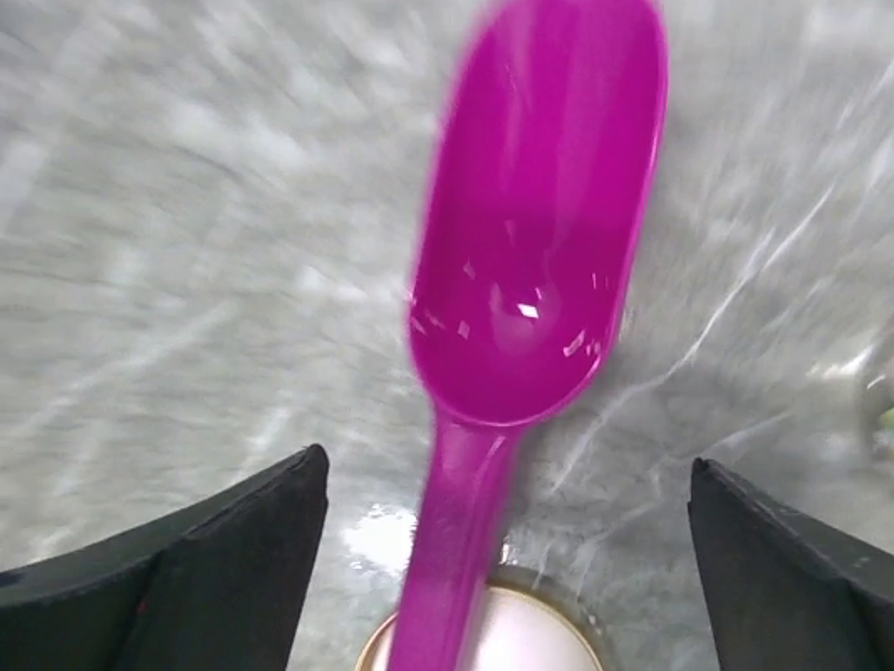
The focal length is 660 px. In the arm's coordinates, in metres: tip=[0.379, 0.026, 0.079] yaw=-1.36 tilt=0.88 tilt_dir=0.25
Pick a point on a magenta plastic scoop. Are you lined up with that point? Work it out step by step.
Magenta plastic scoop: at (545, 165)
Where the gripper would land if lowered straight down: (520, 455)
Gap right in the picture ≈ 0.007 m
Gap up in the picture ≈ 0.079 m
Picture right, in the arm's axes = (cos(yaw), sin(yaw)) = (cos(-1.36), sin(-1.36)) = (0.209, -0.978)
Picture up, in the arm's axes = (-sin(yaw), cos(yaw)) = (0.978, 0.209)
Move = gap right × picture right + gap up × picture up = 0.007 × (0.209, -0.978) + 0.079 × (0.978, 0.209) = (0.079, 0.010) m
Target = tip + move = (0.379, 0.026) + (0.079, 0.010) = (0.458, 0.036) m
Distance to move = √(0.079² + 0.010²) = 0.080 m
Lined up (within 0.02 m)? 0.080 ≥ 0.02, so no
